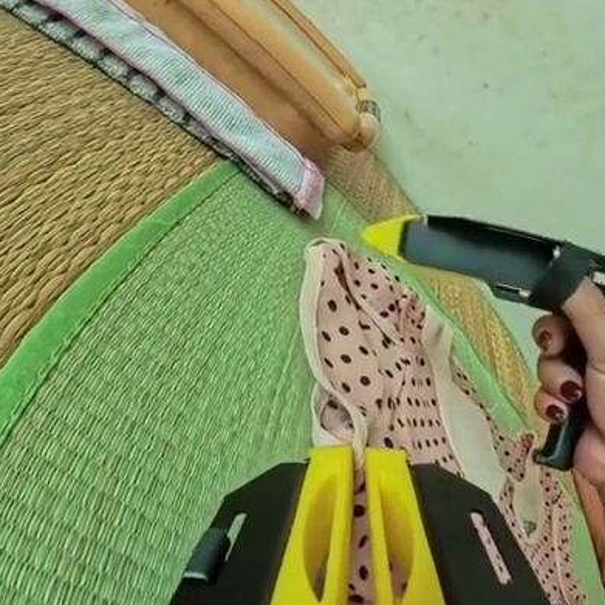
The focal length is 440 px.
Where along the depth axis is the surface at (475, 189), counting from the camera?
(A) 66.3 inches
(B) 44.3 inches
B
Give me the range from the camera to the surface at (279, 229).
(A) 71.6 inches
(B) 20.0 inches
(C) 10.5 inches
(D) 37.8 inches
B
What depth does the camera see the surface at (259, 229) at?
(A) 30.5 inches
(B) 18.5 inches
B
